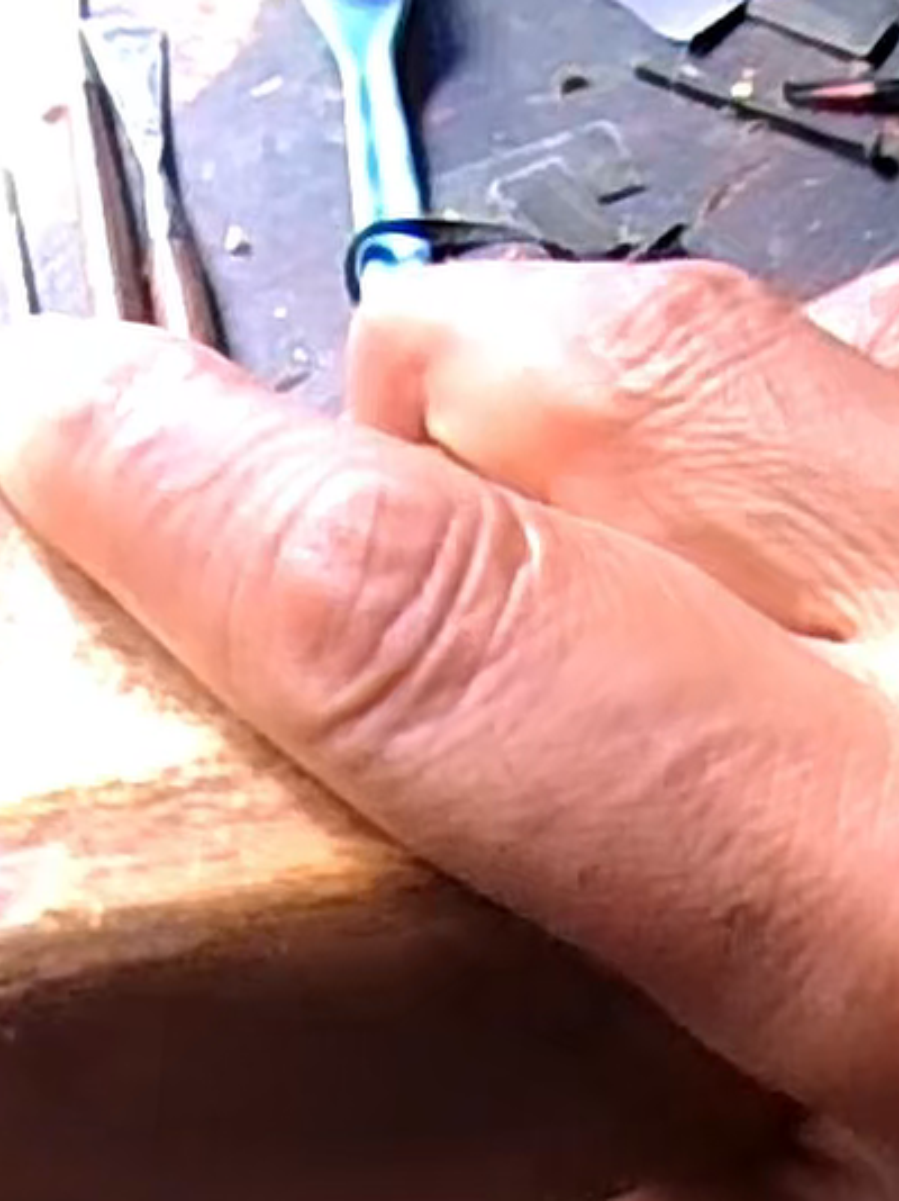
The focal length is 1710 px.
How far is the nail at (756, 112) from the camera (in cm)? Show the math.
Endpoints: (639, 62), (898, 164)
Actual size: about 8.7 cm
Size in pixels = sqrt((898 - 639)^2 + (164 - 62)^2) = 278 px
Distance from the camera = focal length * actual size / size in pixels = 1710 * 8.7 / 278 = 53.5 cm
